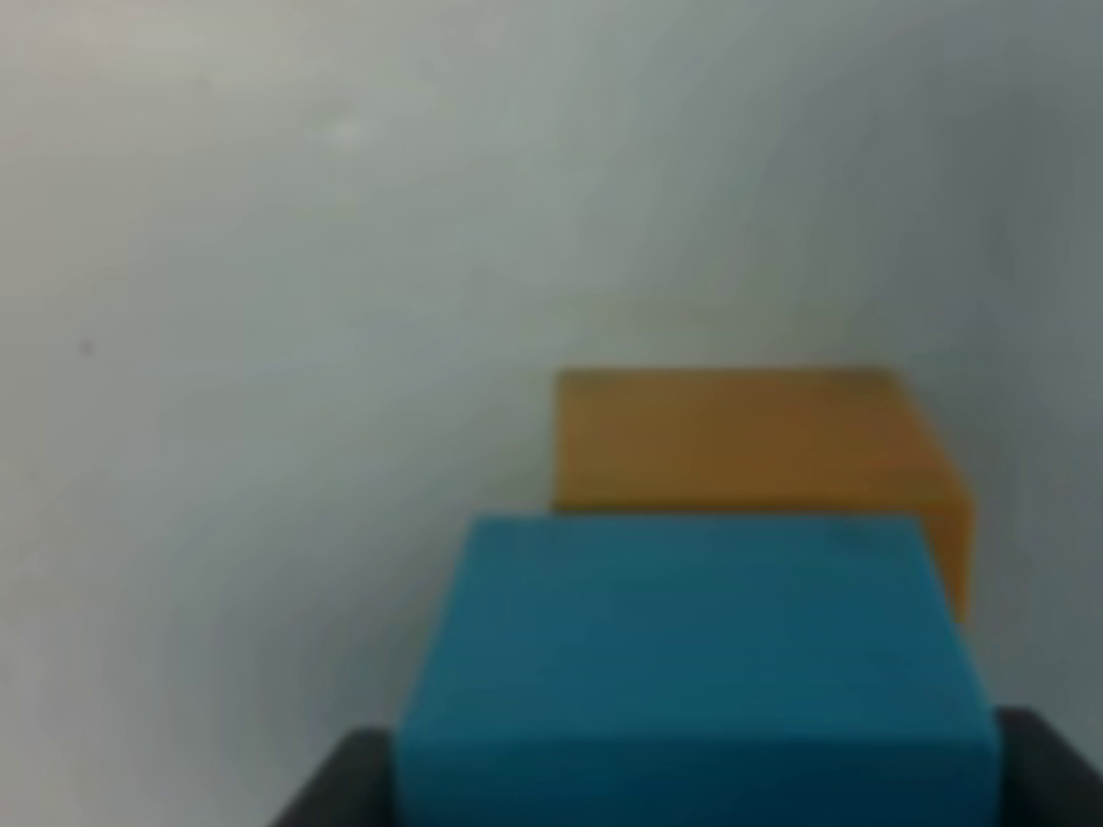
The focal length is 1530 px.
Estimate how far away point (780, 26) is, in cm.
16.4
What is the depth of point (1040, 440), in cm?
18.1
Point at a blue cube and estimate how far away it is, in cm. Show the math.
Location: (700, 738)
Endpoints: (397, 773), (999, 773)
Span in the image = 999 - 397 = 602 px
Physical span ≈ 4.5 cm
Distance from the camera = focal length * physical span / span in the image = 1530 * 4.5 / 602 = 11.4 cm
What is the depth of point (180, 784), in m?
0.181
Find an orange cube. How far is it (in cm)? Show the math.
Location: (649, 442)
Endpoints: (557, 396), (971, 508)
Span in the image = sqrt((971 - 557)^2 + (508 - 396)^2) = 429 px
Physical span ≈ 4.7 cm
Distance from the camera = focal length * physical span / span in the image = 1530 * 4.7 / 429 = 16.8 cm
